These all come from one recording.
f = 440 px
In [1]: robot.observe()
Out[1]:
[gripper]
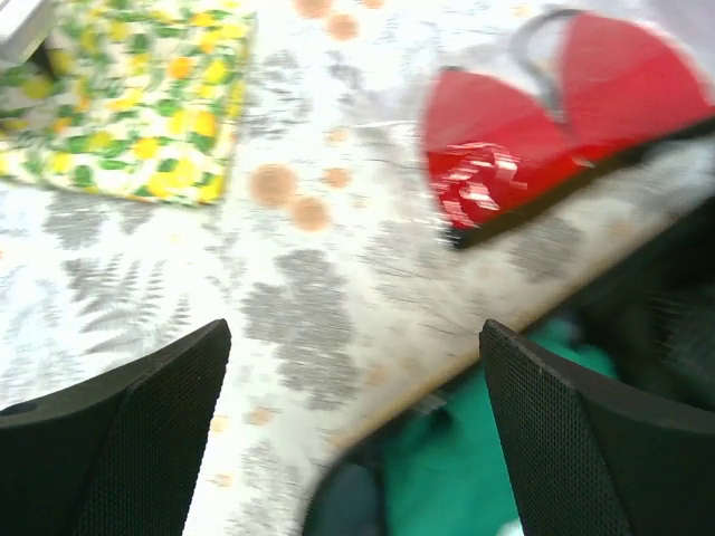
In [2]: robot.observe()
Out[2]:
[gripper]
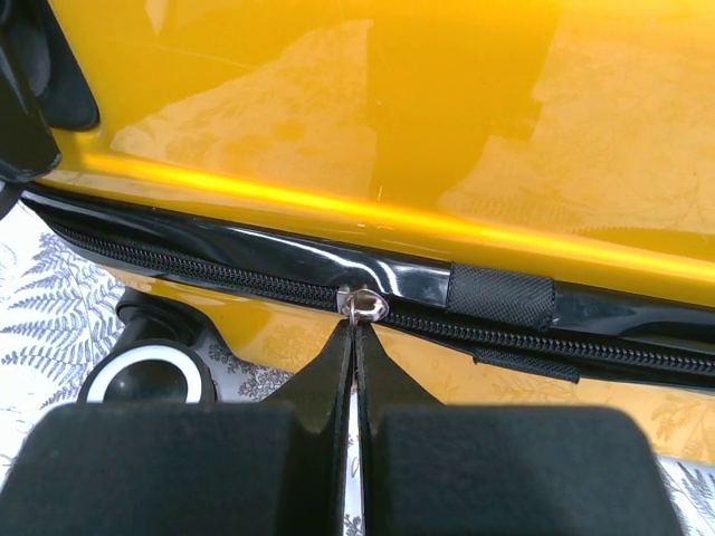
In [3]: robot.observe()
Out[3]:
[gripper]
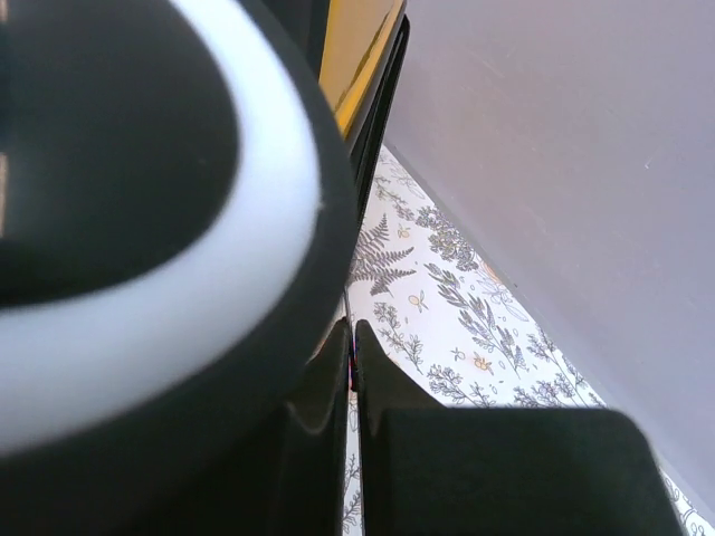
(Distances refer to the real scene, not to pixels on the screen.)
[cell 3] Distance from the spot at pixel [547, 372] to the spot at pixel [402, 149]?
274mm.

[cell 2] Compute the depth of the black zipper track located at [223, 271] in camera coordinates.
136mm.

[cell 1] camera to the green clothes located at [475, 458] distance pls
247mm.

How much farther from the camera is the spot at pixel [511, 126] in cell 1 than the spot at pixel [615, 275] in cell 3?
57mm.

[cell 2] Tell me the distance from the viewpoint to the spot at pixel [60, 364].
251mm.

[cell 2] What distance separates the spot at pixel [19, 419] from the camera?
232mm.

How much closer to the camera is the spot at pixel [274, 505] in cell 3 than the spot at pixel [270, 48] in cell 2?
60mm.

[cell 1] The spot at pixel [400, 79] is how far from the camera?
384mm.

